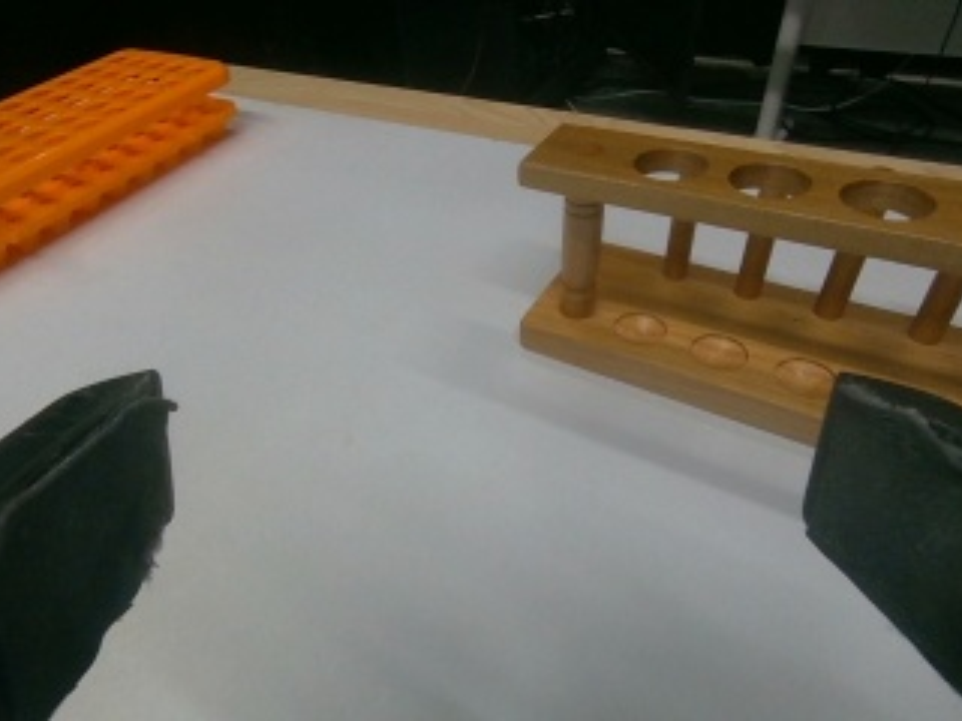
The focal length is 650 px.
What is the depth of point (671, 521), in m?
0.211
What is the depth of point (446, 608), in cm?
20.0
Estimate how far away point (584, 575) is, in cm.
20.1
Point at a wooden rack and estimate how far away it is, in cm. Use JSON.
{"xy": [732, 340], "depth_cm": 24.5}
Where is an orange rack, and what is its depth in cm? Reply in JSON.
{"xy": [19, 169], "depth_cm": 36.8}
